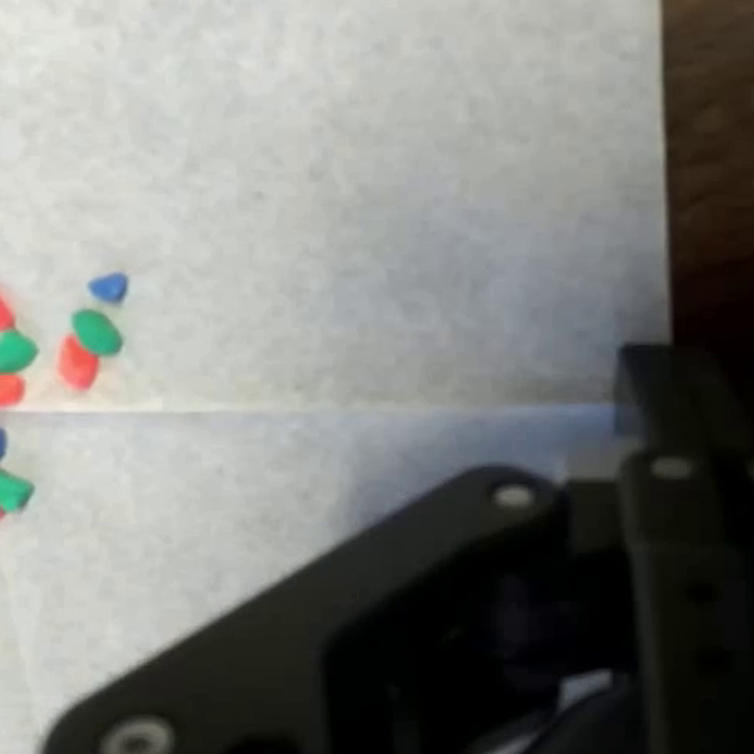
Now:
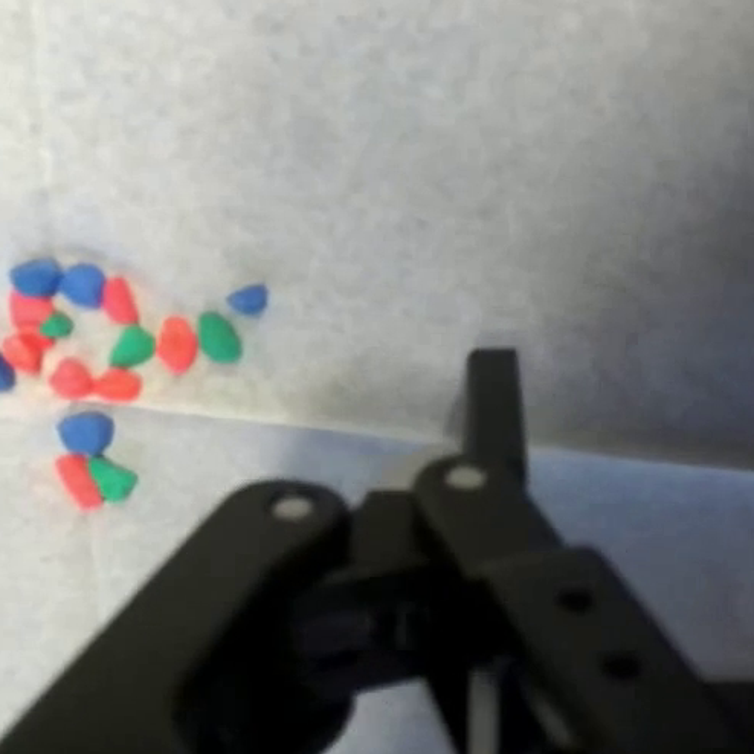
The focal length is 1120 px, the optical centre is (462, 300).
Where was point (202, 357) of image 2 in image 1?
moved
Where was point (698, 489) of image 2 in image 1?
hidden
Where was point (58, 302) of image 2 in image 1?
moved
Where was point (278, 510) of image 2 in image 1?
on the gripper
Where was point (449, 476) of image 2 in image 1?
on the gripper
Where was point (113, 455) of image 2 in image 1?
moved
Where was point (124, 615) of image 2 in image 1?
on the gripper
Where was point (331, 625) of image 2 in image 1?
on the gripper
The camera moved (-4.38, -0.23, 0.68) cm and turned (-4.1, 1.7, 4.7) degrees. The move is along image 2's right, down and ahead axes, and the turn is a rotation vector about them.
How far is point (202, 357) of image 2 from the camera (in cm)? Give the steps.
Match in image 1: it moved, so can't triangulate
Depth by eye ~ 18.4 cm
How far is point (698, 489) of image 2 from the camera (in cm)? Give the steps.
Match in image 1: hidden, so can't triangulate
Depth by eye ~ 18.2 cm
